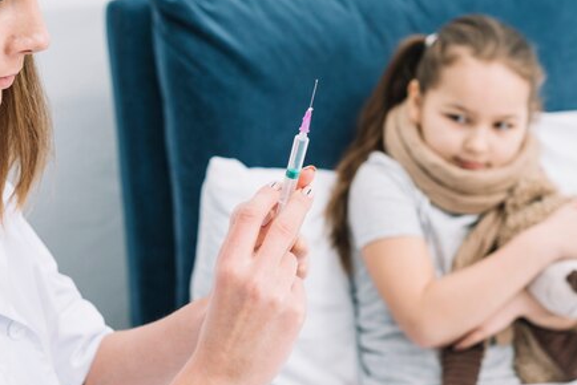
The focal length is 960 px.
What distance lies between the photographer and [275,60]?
152 centimetres

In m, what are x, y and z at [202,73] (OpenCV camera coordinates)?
(-0.13, -0.18, 1.49)

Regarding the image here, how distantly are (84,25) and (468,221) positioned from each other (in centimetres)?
73

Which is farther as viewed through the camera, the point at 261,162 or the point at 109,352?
the point at 261,162

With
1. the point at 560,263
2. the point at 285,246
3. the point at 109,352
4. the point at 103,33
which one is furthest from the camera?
the point at 103,33

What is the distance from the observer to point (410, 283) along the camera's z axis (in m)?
1.36

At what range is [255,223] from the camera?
0.83m

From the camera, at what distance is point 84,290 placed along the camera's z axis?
180 centimetres

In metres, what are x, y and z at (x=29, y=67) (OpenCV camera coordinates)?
(-0.28, -0.14, 1.06)

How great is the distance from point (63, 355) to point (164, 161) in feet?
1.66

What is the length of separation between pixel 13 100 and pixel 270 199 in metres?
0.35

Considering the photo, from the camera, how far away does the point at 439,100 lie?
147 cm

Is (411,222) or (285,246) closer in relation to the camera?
(285,246)

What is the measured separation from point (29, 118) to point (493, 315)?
717 mm

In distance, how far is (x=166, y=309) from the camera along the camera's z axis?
1619 millimetres

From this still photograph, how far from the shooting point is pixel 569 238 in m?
1.38

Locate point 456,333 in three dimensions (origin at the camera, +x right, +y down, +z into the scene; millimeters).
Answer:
(241, 203, 1357)

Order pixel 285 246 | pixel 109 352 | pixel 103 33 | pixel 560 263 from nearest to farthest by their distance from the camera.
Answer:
pixel 285 246
pixel 109 352
pixel 560 263
pixel 103 33

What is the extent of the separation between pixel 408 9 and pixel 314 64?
0.22 metres

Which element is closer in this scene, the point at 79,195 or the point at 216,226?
the point at 216,226

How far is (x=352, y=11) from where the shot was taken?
63.2 inches

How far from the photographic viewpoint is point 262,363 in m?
0.83

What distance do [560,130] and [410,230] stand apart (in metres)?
0.45
